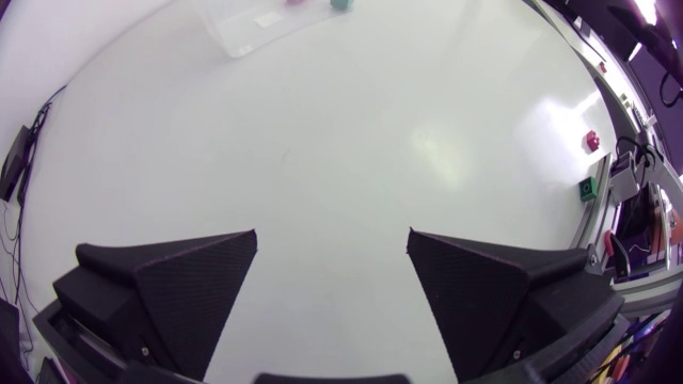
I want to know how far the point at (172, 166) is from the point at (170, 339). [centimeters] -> 24.2
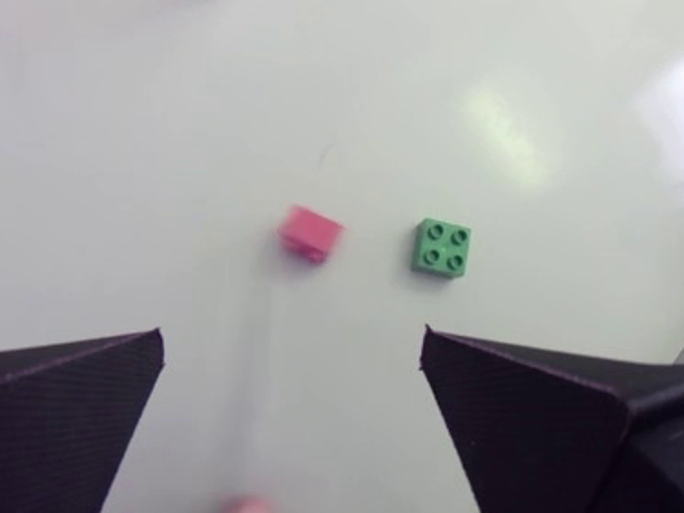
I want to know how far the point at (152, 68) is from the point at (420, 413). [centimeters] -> 32.2
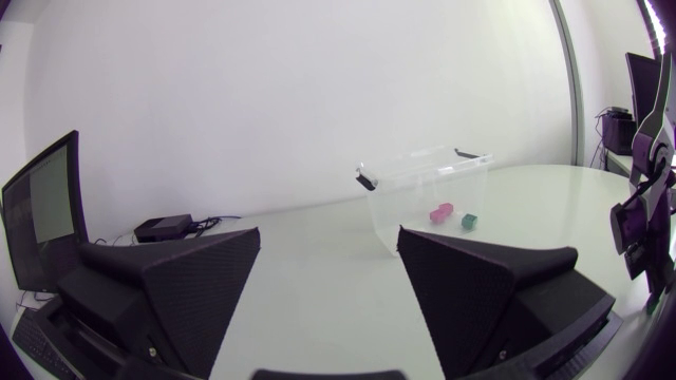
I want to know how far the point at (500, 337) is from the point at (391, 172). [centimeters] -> 54.9
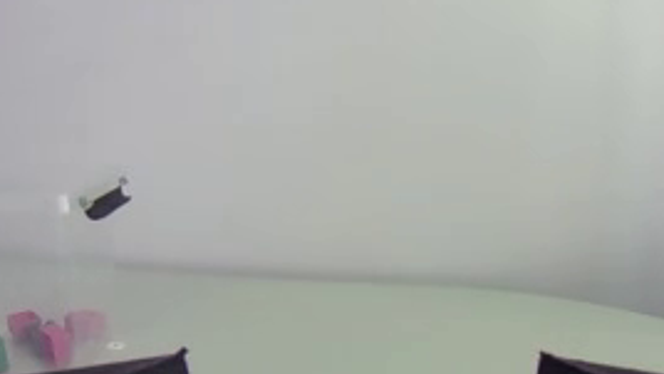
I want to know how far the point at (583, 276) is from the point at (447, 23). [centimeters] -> 43.7
